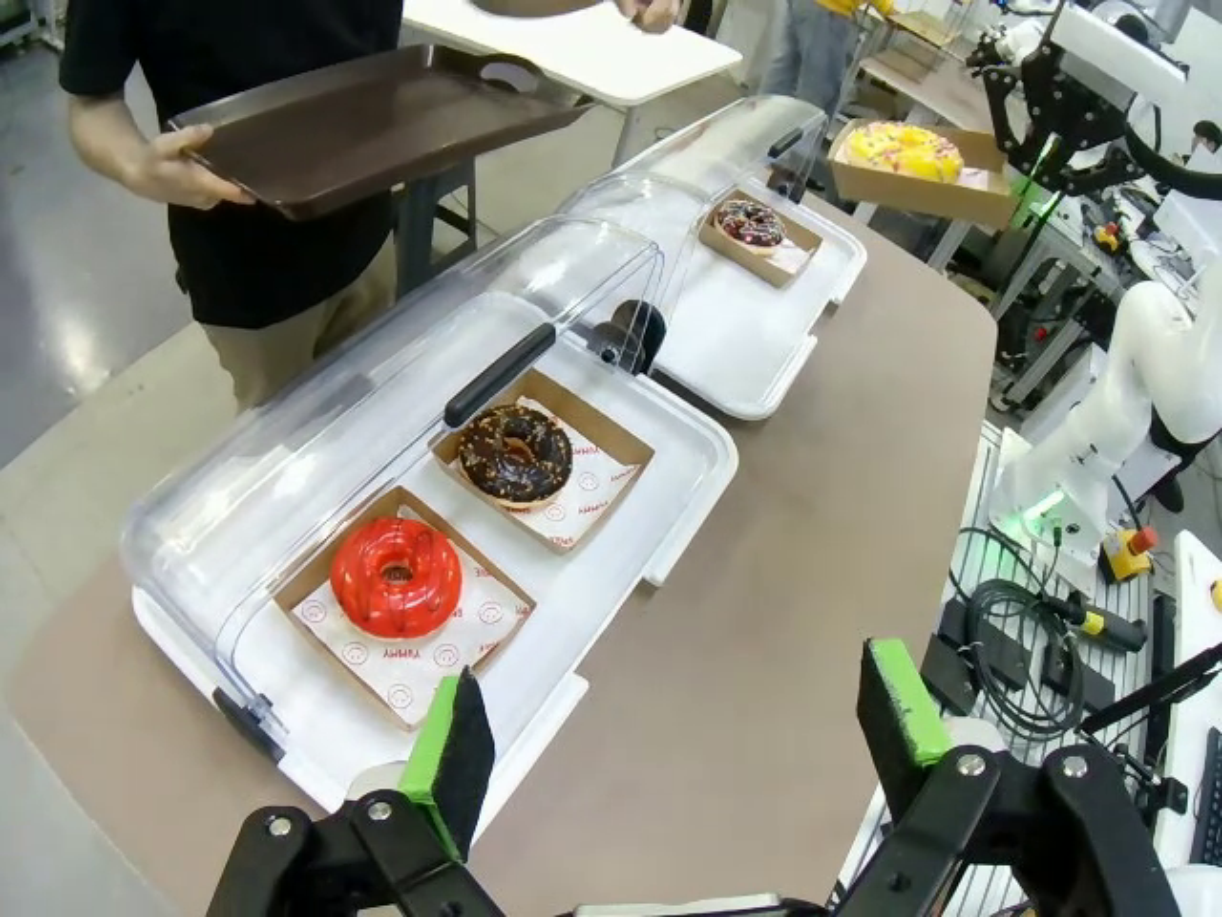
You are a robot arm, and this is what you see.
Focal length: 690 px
object width the red-glazed donut located at x=396, y=572 - 9 centimeters
camera depth of the white paper liner located at x=401, y=669 - 46 centimeters
the chocolate donut located at x=516, y=453 z distance from camera - 59 centimeters
